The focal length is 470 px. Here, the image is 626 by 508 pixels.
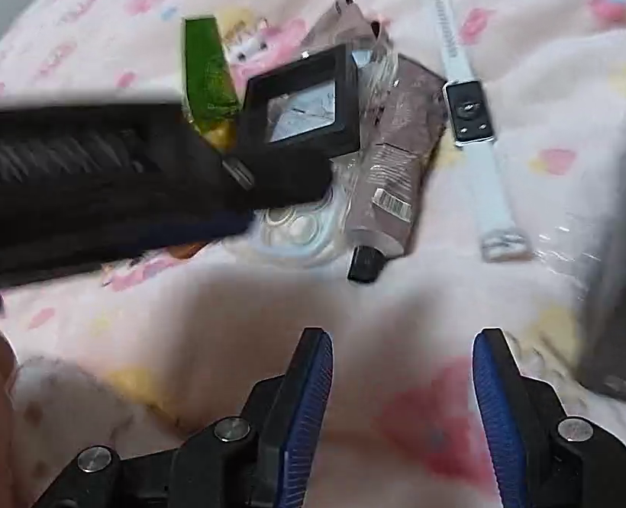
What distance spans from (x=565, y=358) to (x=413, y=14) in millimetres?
241

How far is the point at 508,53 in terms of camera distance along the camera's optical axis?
0.800 ft

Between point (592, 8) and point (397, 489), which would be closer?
point (397, 489)

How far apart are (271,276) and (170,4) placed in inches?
13.11

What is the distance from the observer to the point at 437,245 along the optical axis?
202 millimetres

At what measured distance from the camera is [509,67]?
0.240 metres

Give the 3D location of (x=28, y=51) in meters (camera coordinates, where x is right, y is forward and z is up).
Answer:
(-0.457, 0.582, 0.292)

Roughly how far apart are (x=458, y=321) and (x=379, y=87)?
144 mm

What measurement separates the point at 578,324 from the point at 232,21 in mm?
351

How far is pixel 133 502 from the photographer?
7.1cm

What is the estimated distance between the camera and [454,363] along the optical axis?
0.578 ft

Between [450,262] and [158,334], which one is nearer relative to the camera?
[450,262]

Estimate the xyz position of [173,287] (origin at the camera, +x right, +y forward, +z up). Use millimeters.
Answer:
(-77, 252, -19)

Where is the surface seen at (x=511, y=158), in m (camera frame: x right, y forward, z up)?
(0.096, 0.213, 0.047)

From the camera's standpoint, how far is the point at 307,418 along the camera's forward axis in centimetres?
9.2

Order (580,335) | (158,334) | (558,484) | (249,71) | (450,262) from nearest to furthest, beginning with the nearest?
(558,484)
(580,335)
(450,262)
(158,334)
(249,71)

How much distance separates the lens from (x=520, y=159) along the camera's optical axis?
21.1cm

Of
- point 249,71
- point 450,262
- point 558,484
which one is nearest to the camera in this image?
point 558,484

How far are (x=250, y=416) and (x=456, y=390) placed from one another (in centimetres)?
10.9

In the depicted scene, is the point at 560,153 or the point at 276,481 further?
the point at 560,153

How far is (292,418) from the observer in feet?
0.287

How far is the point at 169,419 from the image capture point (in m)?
0.214

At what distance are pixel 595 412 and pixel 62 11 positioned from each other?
821mm
